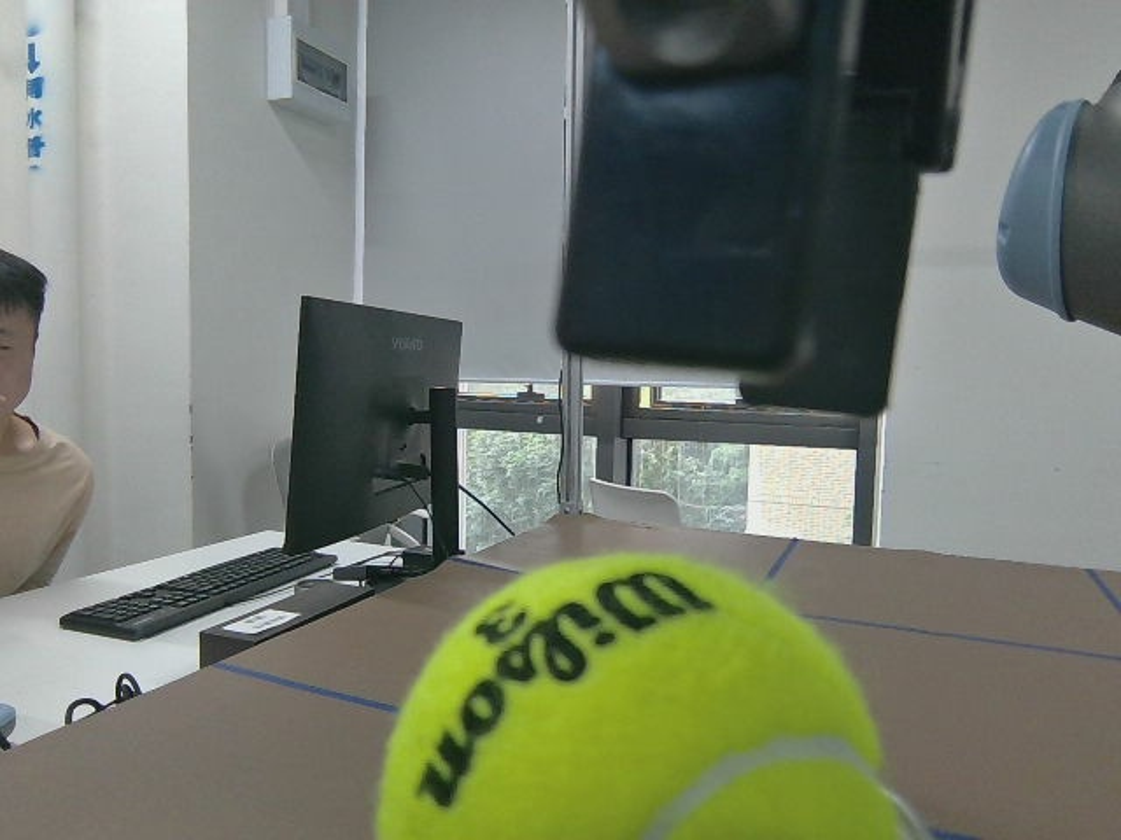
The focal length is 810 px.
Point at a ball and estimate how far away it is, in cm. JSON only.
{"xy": [624, 695], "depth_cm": 10.8}
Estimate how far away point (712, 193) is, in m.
0.096
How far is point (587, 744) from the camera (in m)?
0.105
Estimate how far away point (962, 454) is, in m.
2.232
